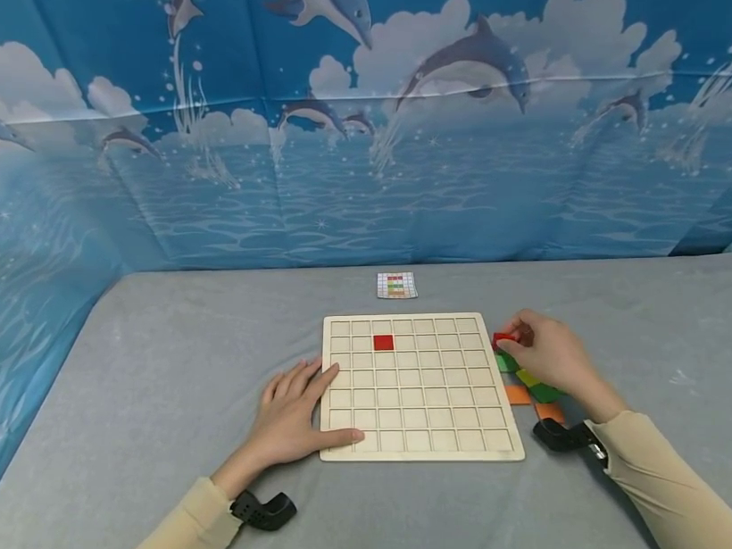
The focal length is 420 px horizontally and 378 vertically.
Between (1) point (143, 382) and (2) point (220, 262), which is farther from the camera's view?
(2) point (220, 262)

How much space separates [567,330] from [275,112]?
0.428 metres

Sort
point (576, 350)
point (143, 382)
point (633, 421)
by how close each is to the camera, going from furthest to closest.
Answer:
1. point (143, 382)
2. point (576, 350)
3. point (633, 421)

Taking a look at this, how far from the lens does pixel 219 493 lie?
0.385m

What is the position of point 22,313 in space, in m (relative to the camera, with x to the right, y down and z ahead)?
(-0.436, 0.055, 0.498)

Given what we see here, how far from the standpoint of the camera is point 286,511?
41.0cm

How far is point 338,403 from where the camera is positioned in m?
0.516

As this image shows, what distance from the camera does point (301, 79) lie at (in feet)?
1.527

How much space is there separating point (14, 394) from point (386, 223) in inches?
21.86

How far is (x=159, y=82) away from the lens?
0.445 m

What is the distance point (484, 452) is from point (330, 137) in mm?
436

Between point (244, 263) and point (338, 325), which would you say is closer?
point (338, 325)

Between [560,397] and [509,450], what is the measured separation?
102 millimetres

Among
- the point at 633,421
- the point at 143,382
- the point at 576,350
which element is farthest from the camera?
the point at 143,382

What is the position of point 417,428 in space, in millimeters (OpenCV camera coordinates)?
(59, 199, 494)

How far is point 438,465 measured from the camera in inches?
18.32

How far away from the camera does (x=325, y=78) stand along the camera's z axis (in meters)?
0.463

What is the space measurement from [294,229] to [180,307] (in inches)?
8.91

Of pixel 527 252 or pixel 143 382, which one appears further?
pixel 527 252

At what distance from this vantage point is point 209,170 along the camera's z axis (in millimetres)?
550

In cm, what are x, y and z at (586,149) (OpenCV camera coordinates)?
(27.1, -17.2, 56.4)

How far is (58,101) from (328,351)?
454 mm

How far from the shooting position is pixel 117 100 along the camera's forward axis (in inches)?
17.63
